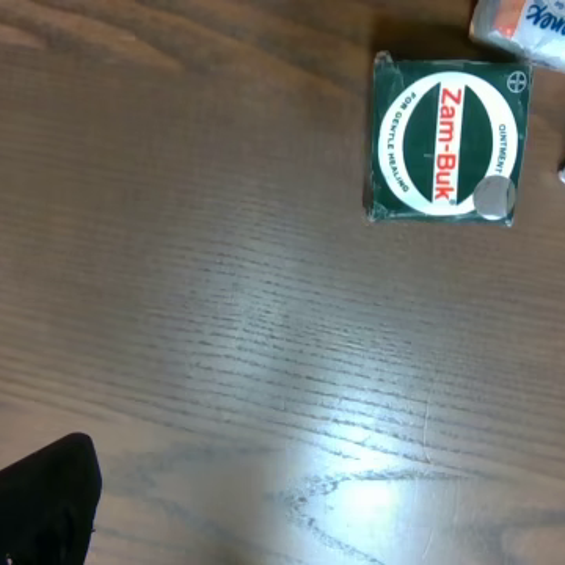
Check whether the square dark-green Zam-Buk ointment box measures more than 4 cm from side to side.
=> yes
